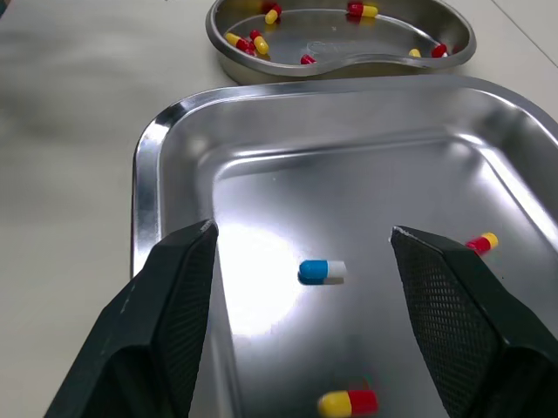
Is the point at column 547, row 257 nearer the camera than the tray at column 146, row 174 is? (Y/N)
=> N.
Calculate the distance from the red-yellow capsule at column 349, row 401 to the tray at column 146, row 174.
=> 114 mm.
Say which is more distant from the camera: the blue-white capsule at column 323, row 273 or the point at column 405, row 278.
=> The blue-white capsule at column 323, row 273.
